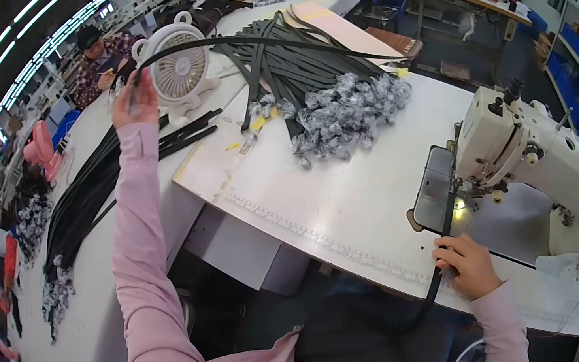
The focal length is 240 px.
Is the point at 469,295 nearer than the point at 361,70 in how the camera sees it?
Yes

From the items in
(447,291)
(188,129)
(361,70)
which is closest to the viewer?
(447,291)

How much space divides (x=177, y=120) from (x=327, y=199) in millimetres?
466

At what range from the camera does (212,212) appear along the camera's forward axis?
29.86 inches

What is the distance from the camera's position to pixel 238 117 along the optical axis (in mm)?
579

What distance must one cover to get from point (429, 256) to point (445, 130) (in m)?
0.280

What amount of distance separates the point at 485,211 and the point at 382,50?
542 mm

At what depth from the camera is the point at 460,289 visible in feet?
0.896

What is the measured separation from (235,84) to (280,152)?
0.313 metres

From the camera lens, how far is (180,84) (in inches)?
22.02

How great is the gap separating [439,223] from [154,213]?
456 mm

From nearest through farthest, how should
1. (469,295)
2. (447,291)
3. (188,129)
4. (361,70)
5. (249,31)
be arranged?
1. (469,295)
2. (447,291)
3. (361,70)
4. (188,129)
5. (249,31)

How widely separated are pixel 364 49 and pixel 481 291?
68.1 centimetres

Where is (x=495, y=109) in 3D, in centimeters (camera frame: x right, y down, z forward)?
(22.6, -8.2, 18.7)

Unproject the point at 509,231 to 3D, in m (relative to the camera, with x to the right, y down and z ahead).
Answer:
(0.425, 0.102, 0.319)

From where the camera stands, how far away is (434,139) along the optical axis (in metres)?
0.433

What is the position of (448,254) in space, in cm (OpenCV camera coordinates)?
(23.6, 11.3, 29.5)

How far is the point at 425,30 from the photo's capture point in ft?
5.174

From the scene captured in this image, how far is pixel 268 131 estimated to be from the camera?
20.81 inches

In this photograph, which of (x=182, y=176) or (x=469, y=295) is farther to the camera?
(x=182, y=176)

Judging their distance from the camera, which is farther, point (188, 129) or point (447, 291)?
point (188, 129)

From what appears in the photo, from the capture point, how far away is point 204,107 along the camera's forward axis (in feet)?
2.112

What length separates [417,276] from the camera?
1.058 feet
